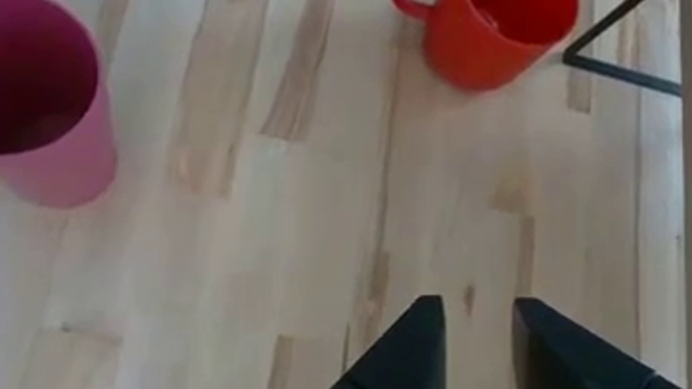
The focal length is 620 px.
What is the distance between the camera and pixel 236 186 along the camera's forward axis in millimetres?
421

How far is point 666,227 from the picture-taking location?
0.486 metres

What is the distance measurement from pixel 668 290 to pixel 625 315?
0.157 feet

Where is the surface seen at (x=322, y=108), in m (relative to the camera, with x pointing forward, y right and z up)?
(0.447, -0.014, 0.060)

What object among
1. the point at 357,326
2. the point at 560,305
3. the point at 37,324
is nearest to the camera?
the point at 37,324

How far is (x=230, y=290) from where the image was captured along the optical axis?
40.4 cm

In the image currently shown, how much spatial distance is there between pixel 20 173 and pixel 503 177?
12.20 inches

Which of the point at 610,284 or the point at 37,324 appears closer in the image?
the point at 37,324

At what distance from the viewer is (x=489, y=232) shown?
1.477 feet

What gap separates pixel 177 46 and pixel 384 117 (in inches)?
5.75

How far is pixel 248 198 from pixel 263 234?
26 millimetres

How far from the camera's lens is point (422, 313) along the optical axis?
0.314 ft

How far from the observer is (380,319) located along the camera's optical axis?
418 mm

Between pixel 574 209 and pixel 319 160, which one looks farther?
pixel 574 209

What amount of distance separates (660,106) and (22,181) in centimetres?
47.4

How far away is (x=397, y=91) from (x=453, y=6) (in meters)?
0.082

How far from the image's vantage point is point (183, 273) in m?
0.401

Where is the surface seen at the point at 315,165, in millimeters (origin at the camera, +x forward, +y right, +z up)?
(436, -19, 19)

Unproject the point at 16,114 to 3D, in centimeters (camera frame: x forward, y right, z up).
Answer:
(37.9, -18.2, 4.5)

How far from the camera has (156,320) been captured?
39.1 cm

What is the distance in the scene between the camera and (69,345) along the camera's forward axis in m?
0.379

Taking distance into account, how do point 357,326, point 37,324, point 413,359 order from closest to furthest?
point 413,359
point 37,324
point 357,326

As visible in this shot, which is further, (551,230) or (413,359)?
(551,230)
